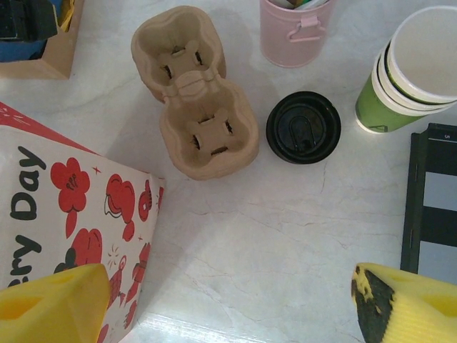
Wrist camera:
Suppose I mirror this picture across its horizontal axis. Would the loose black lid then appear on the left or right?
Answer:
Right
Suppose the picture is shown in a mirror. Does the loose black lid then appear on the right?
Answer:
No
